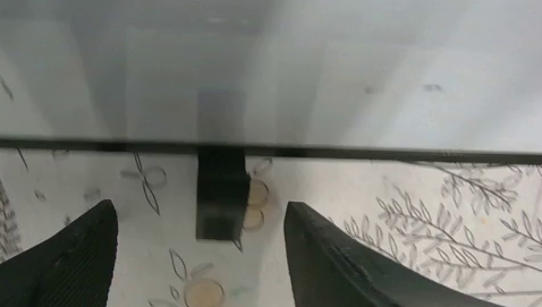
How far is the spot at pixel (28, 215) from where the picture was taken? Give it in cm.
14.2 cm
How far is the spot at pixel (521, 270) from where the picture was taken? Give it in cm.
18.0 cm
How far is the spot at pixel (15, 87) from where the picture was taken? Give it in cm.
10.1 cm
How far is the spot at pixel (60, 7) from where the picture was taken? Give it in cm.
8.3 cm
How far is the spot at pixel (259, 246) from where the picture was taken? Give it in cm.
15.9 cm
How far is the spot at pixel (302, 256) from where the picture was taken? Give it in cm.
13.8 cm
